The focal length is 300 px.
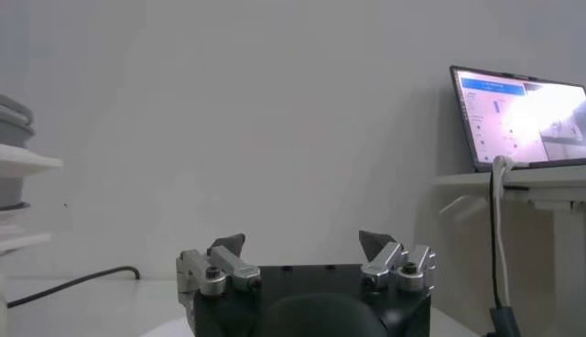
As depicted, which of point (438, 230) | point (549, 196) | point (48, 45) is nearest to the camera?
point (549, 196)

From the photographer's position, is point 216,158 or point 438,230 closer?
point 216,158

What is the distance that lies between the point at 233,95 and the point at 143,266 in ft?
1.211

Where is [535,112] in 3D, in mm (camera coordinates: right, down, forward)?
(529, -136, 658)

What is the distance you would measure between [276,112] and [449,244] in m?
0.475

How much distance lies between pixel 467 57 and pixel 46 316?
0.913 m

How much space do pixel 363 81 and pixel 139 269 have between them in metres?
0.588

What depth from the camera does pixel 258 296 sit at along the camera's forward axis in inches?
5.48

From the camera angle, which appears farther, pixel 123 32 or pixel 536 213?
pixel 536 213

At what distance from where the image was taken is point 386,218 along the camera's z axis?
25.36 inches

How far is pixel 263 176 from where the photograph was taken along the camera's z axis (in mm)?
604

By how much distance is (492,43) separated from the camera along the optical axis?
719 millimetres

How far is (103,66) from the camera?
0.556m

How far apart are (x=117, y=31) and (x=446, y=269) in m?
0.825

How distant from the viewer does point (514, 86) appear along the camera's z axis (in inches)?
26.49

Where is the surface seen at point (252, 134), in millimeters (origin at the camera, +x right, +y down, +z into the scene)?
(-86, -79, 604)

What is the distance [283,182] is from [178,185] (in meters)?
0.203

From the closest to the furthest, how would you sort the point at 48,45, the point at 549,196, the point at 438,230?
the point at 549,196
the point at 48,45
the point at 438,230

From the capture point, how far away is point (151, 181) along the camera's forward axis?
56.8 centimetres

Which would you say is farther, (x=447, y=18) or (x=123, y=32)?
(x=447, y=18)

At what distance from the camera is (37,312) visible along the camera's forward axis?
15.20 inches

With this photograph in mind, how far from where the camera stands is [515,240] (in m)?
0.666

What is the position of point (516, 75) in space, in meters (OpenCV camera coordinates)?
(0.508, -0.226, 0.685)
